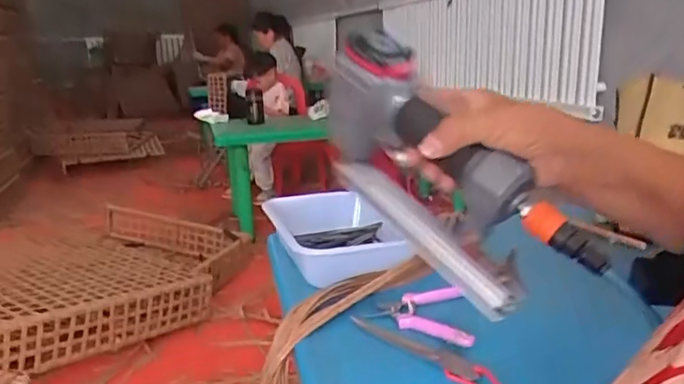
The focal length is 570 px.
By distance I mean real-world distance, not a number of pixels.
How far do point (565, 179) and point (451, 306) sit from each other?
0.341 metres

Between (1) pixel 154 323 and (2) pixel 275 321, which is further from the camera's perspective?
(2) pixel 275 321

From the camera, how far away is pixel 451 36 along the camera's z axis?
2.460 m

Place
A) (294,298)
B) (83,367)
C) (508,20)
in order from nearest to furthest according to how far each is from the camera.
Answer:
(294,298) < (83,367) < (508,20)

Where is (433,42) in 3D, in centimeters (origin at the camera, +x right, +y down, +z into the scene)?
(38.9, -63.6, 242.8)

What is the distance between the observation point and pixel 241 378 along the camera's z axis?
1484 mm

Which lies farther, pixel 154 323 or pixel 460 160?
pixel 154 323

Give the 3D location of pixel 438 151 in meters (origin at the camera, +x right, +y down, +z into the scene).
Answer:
(0.076, -0.032, 0.453)

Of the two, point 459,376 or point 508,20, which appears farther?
point 508,20

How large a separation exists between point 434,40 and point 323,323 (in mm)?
1963

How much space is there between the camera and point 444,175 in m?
0.466

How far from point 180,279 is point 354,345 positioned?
115.8cm

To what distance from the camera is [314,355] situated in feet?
2.087

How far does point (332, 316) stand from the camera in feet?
2.275

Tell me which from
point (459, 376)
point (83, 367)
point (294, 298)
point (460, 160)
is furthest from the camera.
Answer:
point (83, 367)

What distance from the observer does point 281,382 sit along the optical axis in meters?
0.662

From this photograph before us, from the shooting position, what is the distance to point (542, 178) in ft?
1.481

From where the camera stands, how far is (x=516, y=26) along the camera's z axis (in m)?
2.122

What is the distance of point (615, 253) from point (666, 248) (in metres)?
0.038

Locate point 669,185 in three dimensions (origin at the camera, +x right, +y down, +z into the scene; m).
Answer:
(0.264, -0.005, 0.461)

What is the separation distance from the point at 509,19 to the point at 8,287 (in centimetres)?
186.8

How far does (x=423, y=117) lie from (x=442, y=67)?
1922 millimetres

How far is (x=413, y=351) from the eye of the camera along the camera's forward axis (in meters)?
0.635
